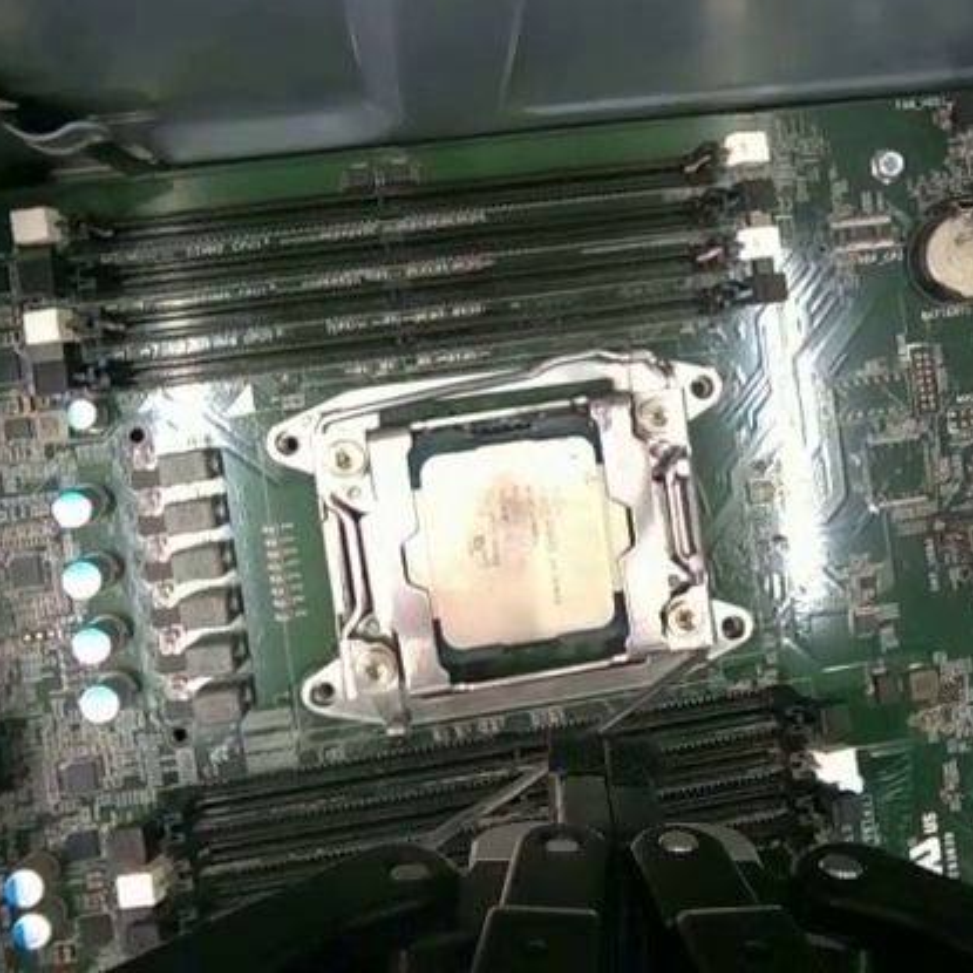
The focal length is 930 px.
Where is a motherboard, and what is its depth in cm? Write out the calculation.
Pixel: (249, 498)
Opposite edges: (434, 143), (462, 850)
Size in the image = √((462 − 434)² + (850 − 143)²) = 708 px
Physical size ≈ 16.0 cm
Distance = focal length × physical size ÷ size in the image = 930 × 16.0 ÷ 708 = 21.0 cm
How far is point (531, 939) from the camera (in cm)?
9.0
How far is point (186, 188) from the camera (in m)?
0.205
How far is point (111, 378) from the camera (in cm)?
19.5
